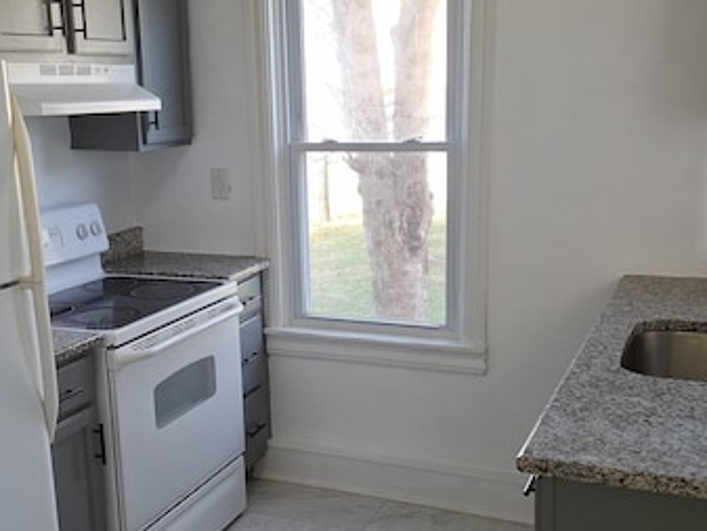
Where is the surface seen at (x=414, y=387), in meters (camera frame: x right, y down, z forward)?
(0.22, 0.45, 3.32)

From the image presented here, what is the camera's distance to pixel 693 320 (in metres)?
2.43

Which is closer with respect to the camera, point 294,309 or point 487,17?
point 487,17

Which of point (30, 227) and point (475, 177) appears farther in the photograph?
point (475, 177)

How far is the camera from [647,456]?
152cm

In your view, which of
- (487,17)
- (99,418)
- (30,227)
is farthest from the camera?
(487,17)

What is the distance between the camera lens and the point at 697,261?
2.89m

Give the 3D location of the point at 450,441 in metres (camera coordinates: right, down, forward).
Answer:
(0.35, 0.65, 3.31)

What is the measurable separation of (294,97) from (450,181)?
661 mm

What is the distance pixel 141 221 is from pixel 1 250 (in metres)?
1.83

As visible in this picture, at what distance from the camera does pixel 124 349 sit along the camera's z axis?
2517 millimetres

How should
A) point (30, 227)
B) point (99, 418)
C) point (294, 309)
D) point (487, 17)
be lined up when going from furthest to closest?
point (294, 309), point (487, 17), point (99, 418), point (30, 227)

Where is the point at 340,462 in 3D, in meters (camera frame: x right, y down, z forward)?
(-0.05, 0.77, 3.47)

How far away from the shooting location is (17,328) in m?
1.86

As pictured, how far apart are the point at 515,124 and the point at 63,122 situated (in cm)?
161

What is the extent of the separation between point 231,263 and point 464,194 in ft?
2.96

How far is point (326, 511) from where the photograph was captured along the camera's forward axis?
330 centimetres

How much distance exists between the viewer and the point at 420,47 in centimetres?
314

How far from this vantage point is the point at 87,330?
2516mm

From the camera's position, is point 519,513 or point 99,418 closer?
point 99,418

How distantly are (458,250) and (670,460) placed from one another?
176 centimetres

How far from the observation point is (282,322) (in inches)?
137

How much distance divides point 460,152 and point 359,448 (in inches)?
46.8
